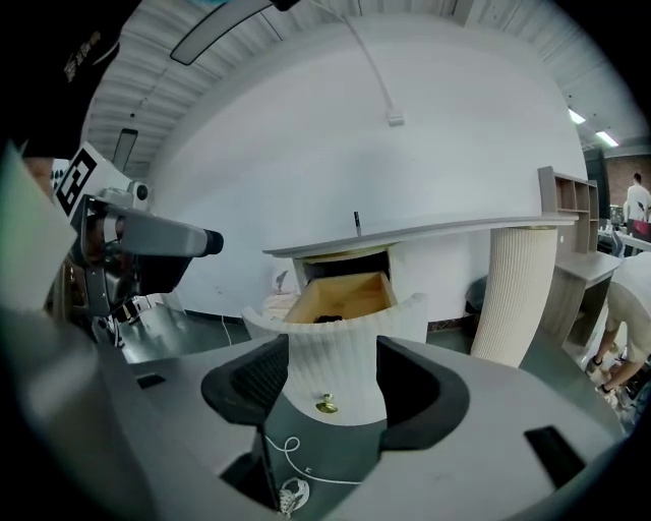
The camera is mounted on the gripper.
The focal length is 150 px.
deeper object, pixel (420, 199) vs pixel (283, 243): pixel (283, 243)
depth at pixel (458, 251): 71 cm
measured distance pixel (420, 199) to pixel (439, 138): 38 cm
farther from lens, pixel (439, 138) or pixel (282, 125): pixel (282, 125)
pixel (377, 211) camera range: 79 cm
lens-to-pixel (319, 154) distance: 79 cm
